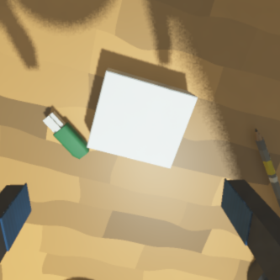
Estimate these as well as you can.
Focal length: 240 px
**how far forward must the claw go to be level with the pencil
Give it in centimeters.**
About 10.4 centimetres, forward only.

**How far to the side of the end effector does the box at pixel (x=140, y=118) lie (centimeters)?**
That's 1.3 centimetres right.

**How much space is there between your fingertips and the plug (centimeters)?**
Close to 11.1 centimetres.

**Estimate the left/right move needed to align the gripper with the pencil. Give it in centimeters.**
14.5 centimetres right.

